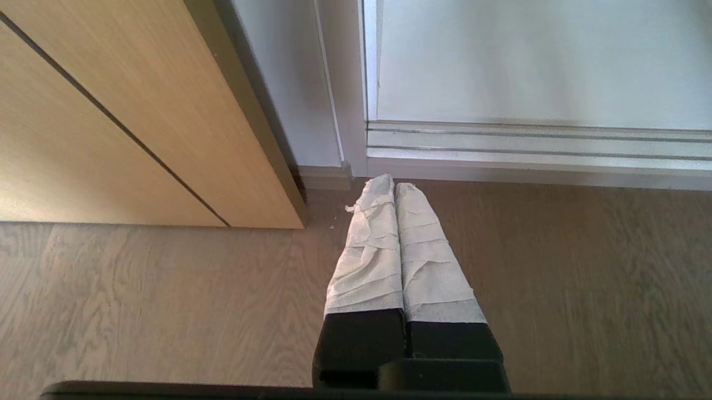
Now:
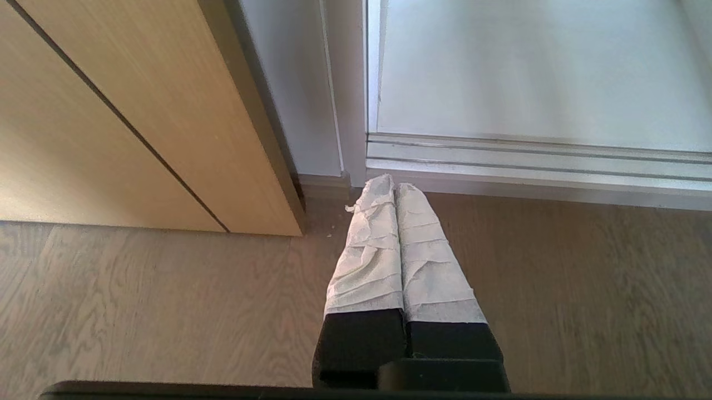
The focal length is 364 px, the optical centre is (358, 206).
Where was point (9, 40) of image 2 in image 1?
out of view
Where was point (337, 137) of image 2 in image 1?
[336, 127]
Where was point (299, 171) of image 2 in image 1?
[298, 163]
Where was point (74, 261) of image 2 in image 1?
[76, 260]
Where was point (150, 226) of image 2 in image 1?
[150, 223]
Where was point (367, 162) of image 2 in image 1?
[368, 151]
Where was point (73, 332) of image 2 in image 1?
[78, 331]
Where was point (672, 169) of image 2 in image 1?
[683, 149]
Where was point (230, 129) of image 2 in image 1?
[223, 125]
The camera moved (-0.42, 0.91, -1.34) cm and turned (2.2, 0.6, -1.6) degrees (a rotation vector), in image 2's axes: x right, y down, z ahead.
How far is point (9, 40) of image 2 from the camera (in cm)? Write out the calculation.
Same point in image 1: out of view, so can't triangulate
Depth by eye ≈ 31.4 cm
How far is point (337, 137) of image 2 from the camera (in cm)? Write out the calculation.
Same point in image 1: (336, 127)
Lens distortion: small
With the camera's turn undone = (336, 127) rotated by (-2.2, -0.6, 1.6) degrees = (334, 141)
Disparity in y = 141 - 137 = 4 px, too small to triangulate
Depth by eye ≈ 63.2 cm
